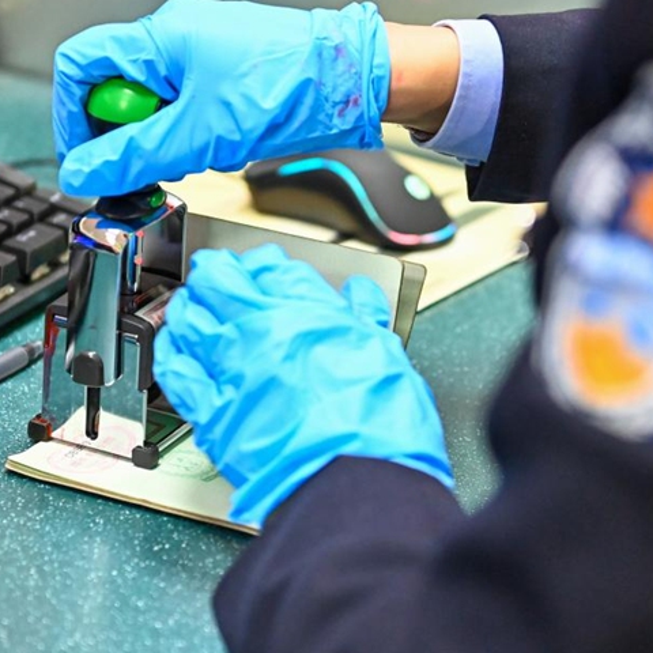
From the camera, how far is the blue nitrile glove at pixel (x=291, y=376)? Looks like 0.67 m.
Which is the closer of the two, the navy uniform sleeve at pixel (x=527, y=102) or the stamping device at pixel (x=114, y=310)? The stamping device is closest.
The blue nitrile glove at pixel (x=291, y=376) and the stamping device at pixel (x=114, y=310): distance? 0.14 m or so.
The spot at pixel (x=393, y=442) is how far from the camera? Roughly 0.65 m from the viewpoint.
